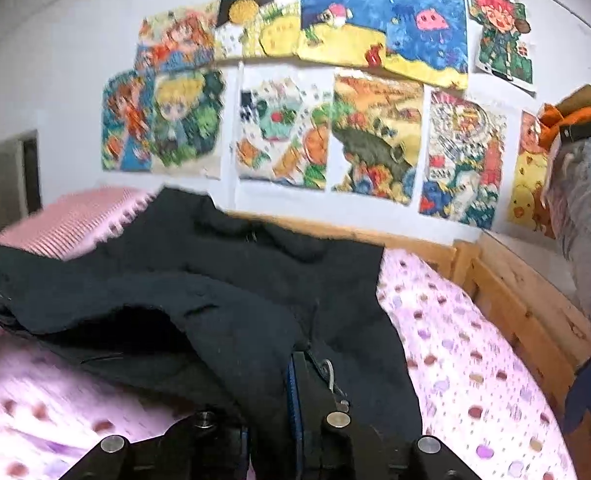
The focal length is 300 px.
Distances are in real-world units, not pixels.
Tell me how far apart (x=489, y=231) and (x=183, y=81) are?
39.62 inches

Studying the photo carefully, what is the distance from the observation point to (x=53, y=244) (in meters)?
0.41

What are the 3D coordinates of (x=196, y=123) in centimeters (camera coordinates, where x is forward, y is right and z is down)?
(84.3, -29.1, -36.6)

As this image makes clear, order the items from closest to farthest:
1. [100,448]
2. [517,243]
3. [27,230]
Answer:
[100,448], [27,230], [517,243]

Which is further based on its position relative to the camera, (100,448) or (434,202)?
(434,202)

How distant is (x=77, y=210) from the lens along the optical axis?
1.617ft

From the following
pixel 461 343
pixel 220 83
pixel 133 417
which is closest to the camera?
pixel 133 417

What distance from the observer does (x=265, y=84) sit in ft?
2.57

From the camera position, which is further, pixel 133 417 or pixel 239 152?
pixel 239 152

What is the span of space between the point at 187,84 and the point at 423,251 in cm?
85.0

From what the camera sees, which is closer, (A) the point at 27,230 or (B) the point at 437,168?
(A) the point at 27,230

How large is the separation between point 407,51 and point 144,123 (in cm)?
83.6

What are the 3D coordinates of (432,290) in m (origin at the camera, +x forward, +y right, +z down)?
(0.502, 0.249, 0.084)

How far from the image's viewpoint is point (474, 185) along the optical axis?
76.5cm

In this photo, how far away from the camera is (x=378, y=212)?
2.764 ft

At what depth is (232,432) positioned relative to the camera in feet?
0.23

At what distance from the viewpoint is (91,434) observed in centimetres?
17.9

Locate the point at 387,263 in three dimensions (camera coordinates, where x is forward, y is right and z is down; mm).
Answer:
(598, 189, 43)

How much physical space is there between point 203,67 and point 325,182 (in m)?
0.51

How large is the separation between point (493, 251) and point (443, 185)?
0.23 meters

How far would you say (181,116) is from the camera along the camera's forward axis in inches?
33.21

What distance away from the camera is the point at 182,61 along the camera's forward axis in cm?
78.3

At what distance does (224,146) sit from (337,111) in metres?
0.34
